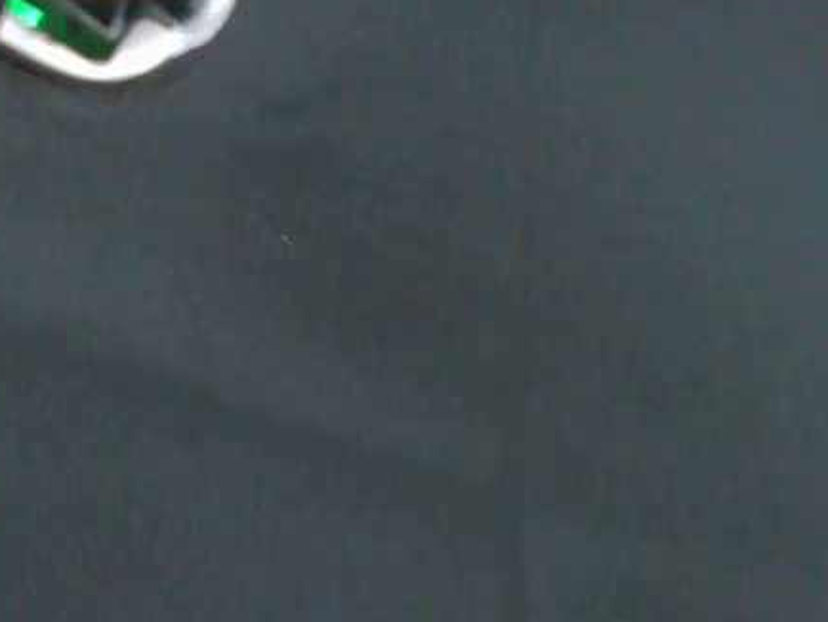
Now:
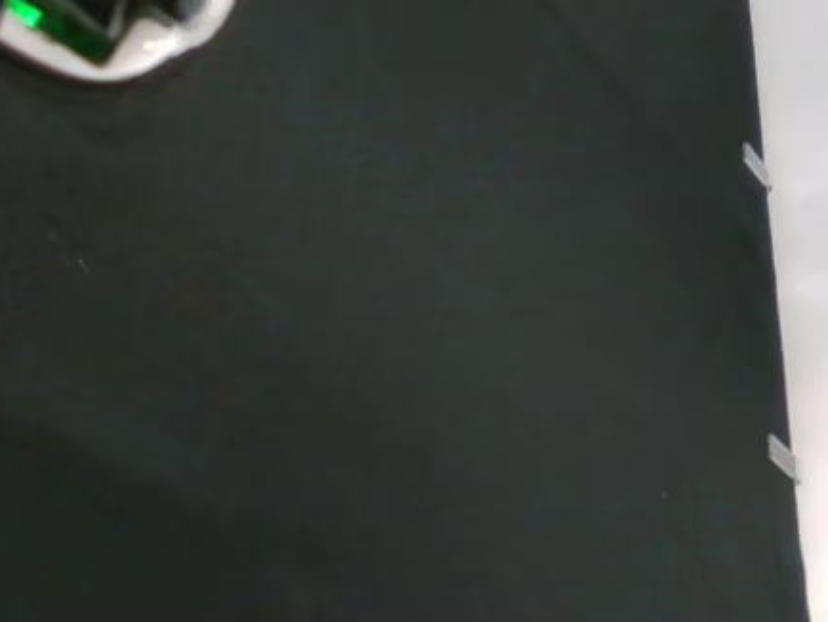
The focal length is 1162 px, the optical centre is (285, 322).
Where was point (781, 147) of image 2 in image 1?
out of view
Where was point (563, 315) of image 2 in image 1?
out of view
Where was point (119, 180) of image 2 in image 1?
[312, 151]
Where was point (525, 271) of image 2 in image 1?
[800, 166]
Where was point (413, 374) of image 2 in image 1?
[676, 297]
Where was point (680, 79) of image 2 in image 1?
out of view
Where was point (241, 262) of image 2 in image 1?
[456, 210]
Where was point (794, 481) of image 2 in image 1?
out of view
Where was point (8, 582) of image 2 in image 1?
[257, 560]
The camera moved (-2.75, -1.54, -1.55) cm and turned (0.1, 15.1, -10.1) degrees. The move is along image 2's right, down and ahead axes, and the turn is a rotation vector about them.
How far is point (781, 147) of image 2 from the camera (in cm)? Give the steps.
Same point in image 1: out of view, so can't triangulate
Depth by eye: about 93.9 cm
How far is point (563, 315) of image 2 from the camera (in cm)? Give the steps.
Same point in image 1: out of view, so can't triangulate
Depth by eye: about 63.2 cm
